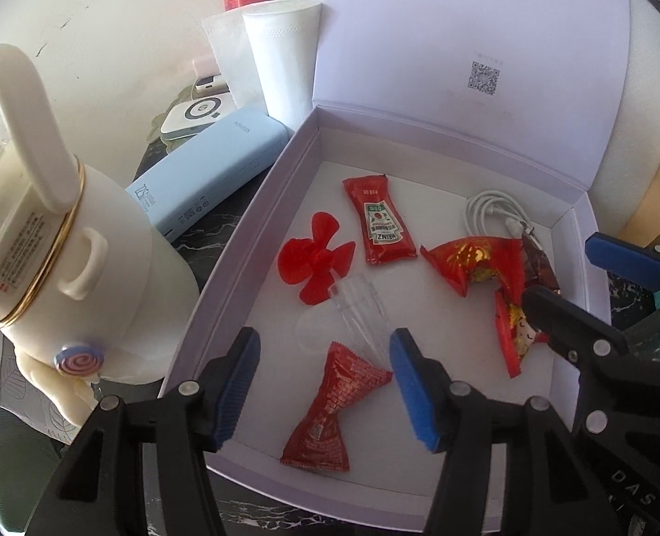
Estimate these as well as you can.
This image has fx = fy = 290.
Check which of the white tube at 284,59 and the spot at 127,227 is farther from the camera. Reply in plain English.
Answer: I'd go with the white tube at 284,59.
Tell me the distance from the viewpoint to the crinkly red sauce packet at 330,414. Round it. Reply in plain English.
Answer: About 13 cm from the camera.
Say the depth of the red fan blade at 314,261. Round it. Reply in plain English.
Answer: It's about 16 cm away.
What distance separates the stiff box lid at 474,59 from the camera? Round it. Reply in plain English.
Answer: It's 13 cm away.
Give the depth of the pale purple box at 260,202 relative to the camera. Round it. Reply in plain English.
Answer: 15 cm or so.
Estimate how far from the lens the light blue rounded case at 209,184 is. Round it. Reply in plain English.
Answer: Roughly 19 cm.
